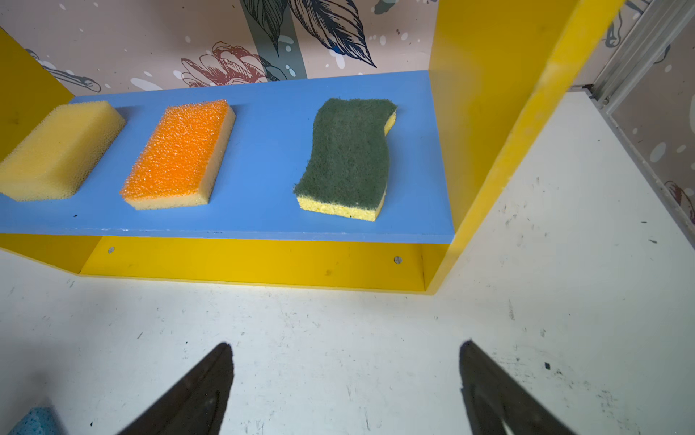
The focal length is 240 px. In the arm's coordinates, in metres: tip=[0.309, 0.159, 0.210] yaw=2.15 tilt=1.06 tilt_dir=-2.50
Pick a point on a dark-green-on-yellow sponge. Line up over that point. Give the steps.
Dark-green-on-yellow sponge: pixel (341, 186)
Spot straight below the gripper: (366, 379)
Error right in the image ≈ -0.009 m
Error up in the image ≈ 0.109 m
Image right, in the arm's axes = (cos(yaw), sin(yaw)) = (cos(2.15), sin(2.15)) = (-0.547, 0.837)
Image up, in the arm's axes = (-sin(yaw), cos(yaw)) = (-0.837, -0.547)
Move = error right * image right + error up * image up = -0.009 * (-0.547, 0.837) + 0.109 * (-0.837, -0.547) = (-0.086, -0.067) m
New position = tip + move = (0.309, 0.159) + (-0.086, -0.067) = (0.223, 0.092) m
Distance to move = sqrt((-0.086)^2 + (-0.067)^2) = 0.109 m
Lined up before moving (within 0.02 m)? 0.109 >= 0.02, so no
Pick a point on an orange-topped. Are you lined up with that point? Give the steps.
Orange-topped: pixel (172, 175)
Spot straight below the gripper: (366, 379)
Error right in the image ≈ -0.158 m
Error up in the image ≈ 0.133 m
Image right, in the arm's axes = (cos(yaw), sin(yaw)) = (cos(2.15), sin(2.15)) = (-0.547, 0.837)
Image up, in the arm's axes = (-sin(yaw), cos(yaw)) = (-0.837, -0.547)
Move = error right * image right + error up * image up = -0.158 * (-0.547, 0.837) + 0.133 * (-0.837, -0.547) = (-0.025, -0.205) m
New position = tip + move = (0.309, 0.159) + (-0.025, -0.205) = (0.284, -0.046) m
Distance to move = sqrt((-0.025)^2 + (-0.205)^2) = 0.207 m
Lined up (within 0.02 m)? 0.207 >= 0.02, so no
